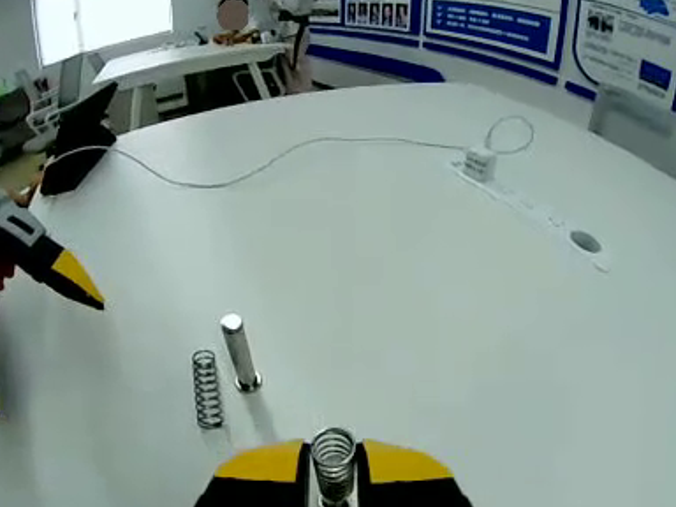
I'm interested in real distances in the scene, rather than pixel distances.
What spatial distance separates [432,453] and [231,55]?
2183 millimetres

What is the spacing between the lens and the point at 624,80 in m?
1.35

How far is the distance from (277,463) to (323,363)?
156 mm

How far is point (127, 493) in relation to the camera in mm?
152

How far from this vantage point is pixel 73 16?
2.67m

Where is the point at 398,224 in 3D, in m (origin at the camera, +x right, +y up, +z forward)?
(0.061, 0.029, 0.370)

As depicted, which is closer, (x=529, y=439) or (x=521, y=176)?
(x=529, y=439)

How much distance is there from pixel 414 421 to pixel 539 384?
0.313 feet

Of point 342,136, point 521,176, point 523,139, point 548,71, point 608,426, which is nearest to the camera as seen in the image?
point 608,426

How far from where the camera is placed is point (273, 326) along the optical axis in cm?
26.1

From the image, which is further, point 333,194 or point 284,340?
point 333,194

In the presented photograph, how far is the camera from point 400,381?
0.739 feet

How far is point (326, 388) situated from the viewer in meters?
0.22

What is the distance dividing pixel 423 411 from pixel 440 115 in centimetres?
64.7

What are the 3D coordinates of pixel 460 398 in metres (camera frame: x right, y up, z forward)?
(0.078, -0.091, 0.213)

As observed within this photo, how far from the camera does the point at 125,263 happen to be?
12.38 inches

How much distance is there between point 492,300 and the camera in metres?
0.28

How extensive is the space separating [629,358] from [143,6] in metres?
4.73

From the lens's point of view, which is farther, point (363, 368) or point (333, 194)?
point (333, 194)

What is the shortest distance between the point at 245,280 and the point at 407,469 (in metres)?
0.24

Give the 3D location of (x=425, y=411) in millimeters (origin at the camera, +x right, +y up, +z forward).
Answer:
(53, -95, 207)

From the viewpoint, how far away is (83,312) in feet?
0.86

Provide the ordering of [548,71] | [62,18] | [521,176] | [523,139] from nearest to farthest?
[521,176] → [523,139] → [548,71] → [62,18]
